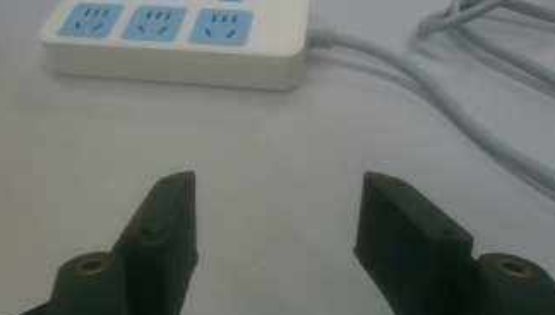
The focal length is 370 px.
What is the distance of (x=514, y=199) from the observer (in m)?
0.199

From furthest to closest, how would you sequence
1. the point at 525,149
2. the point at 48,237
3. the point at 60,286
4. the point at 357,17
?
1. the point at 357,17
2. the point at 525,149
3. the point at 48,237
4. the point at 60,286

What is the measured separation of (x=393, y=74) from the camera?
24.9 cm

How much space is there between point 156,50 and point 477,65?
0.203 metres

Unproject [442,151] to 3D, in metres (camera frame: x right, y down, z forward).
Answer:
(0.091, -0.003, 0.215)

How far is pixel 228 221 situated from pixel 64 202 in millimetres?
90

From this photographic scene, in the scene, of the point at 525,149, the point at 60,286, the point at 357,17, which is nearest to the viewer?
the point at 60,286

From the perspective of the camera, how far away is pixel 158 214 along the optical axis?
7.7 cm

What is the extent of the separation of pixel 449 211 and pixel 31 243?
8.31 inches

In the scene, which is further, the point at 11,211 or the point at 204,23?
the point at 204,23

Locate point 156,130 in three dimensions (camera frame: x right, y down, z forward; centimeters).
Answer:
(-7.2, -1.6, 21.8)

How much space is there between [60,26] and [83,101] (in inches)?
1.92

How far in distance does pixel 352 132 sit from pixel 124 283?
0.178m

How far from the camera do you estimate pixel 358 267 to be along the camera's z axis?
0.175m

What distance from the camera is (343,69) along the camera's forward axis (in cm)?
25.0

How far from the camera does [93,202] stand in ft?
0.621

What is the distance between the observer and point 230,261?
0.571ft

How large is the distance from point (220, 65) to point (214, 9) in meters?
0.042

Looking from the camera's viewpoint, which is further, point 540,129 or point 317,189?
point 540,129

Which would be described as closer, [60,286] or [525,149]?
[60,286]

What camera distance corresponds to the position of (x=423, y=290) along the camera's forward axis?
74 mm

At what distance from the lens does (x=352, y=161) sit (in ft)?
0.685

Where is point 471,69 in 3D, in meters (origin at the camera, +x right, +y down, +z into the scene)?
(0.124, -0.056, 0.253)
